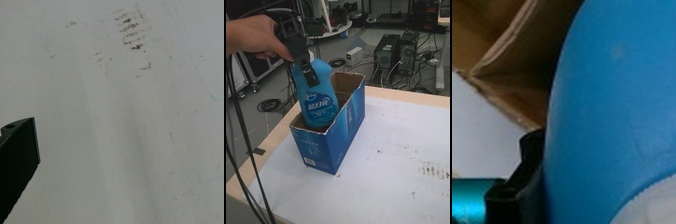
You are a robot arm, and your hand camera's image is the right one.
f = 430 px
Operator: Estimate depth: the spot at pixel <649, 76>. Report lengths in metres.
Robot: From where the picture was taken, the spot at pixel <649, 76> is about 0.081 m away.
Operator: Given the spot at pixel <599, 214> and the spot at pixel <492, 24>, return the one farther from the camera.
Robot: Seen from the camera, of the spot at pixel <599, 214> and the spot at pixel <492, 24> the further one is the spot at pixel <492, 24>.
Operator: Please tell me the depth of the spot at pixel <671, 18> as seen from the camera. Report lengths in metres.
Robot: The spot at pixel <671, 18> has a depth from the camera of 0.086 m.
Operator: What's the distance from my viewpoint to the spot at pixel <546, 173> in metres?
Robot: The spot at pixel <546, 173> appears at a camera distance of 0.092 m.
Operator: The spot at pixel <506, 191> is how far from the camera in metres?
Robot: The spot at pixel <506, 191> has a depth from the camera of 0.086 m.
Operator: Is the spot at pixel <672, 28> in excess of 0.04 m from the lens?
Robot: yes
